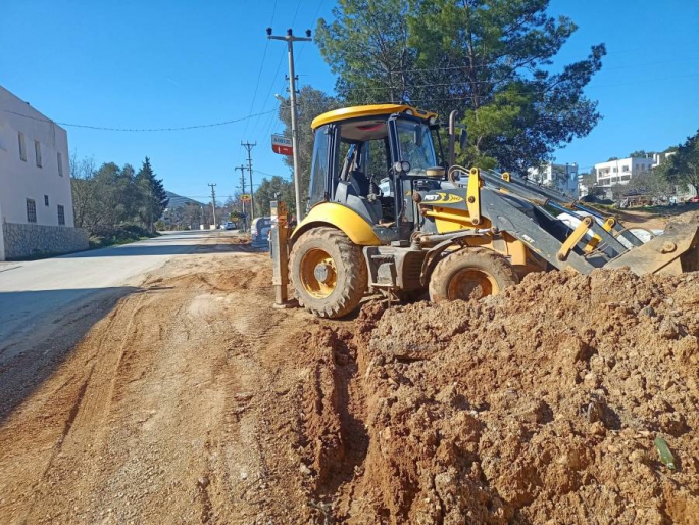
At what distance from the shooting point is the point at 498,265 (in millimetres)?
5203

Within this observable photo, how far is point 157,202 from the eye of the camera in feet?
260

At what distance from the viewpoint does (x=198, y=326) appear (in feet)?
22.0

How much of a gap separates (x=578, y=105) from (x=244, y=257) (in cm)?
1468

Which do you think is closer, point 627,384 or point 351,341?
point 627,384

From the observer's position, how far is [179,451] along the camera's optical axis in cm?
331

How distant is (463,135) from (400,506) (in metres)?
5.25

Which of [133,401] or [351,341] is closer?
[133,401]

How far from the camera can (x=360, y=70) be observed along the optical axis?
22531mm

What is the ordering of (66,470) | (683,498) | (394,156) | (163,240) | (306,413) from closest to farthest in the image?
(683,498) < (66,470) < (306,413) < (394,156) < (163,240)

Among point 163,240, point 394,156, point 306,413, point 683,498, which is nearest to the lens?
point 683,498

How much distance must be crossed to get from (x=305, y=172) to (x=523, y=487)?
3192 cm

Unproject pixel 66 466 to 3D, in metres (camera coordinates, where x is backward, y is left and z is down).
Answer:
(-3.23, 1.76, 1.27)

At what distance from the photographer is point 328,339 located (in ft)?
17.9

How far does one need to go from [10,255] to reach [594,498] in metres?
28.0

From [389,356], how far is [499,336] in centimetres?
97

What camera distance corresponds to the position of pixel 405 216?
21.8 ft

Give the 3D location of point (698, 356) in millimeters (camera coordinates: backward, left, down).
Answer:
(-3127, -2109, 570)

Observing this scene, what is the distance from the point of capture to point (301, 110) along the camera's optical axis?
32.8 metres

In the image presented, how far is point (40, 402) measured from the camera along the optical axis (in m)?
4.28

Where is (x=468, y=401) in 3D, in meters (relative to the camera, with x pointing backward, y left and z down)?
(-3.47, -0.80, 0.93)

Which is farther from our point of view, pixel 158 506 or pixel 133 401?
pixel 133 401

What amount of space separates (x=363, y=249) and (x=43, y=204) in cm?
3047
